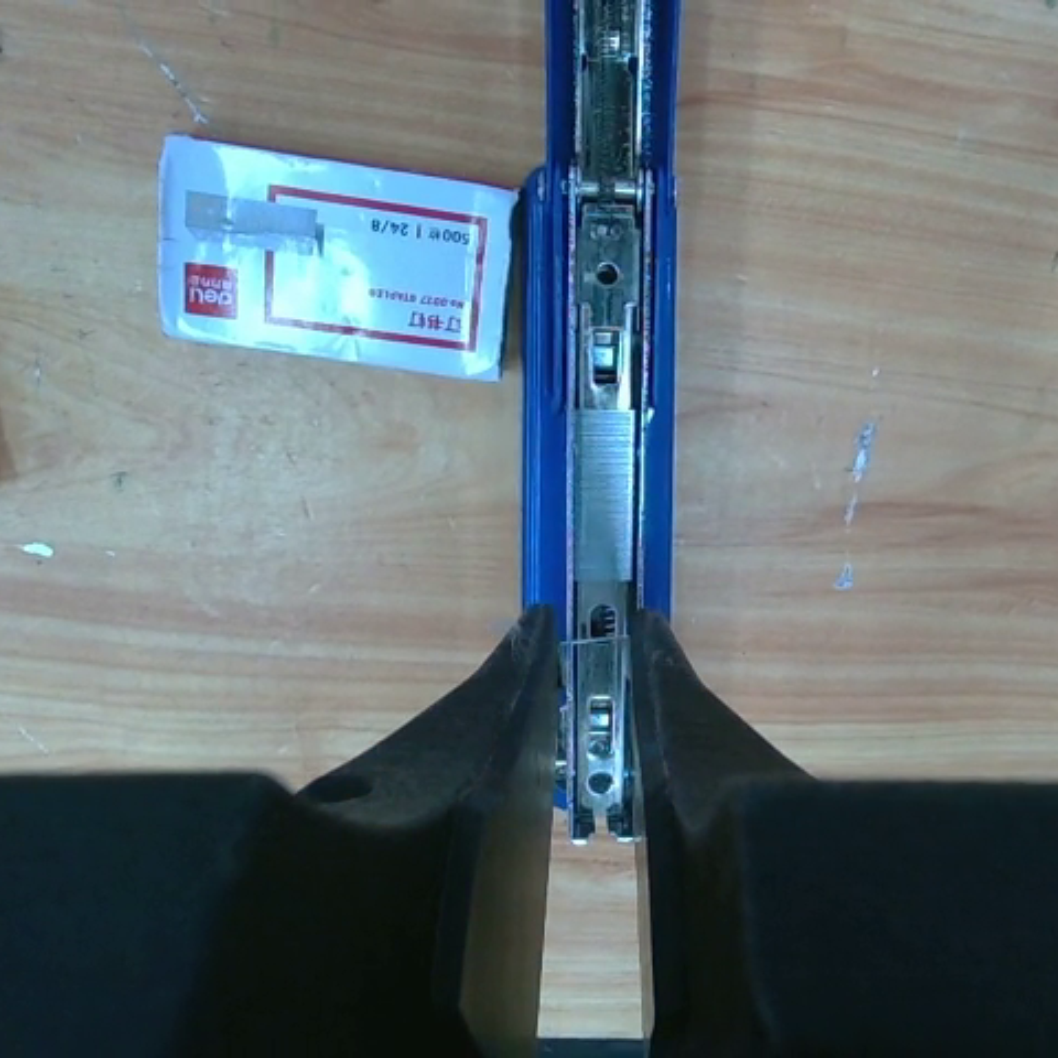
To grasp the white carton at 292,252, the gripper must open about 38 millimeters.
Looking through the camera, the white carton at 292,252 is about 169 millimeters away.
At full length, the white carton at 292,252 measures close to 66 millimeters.
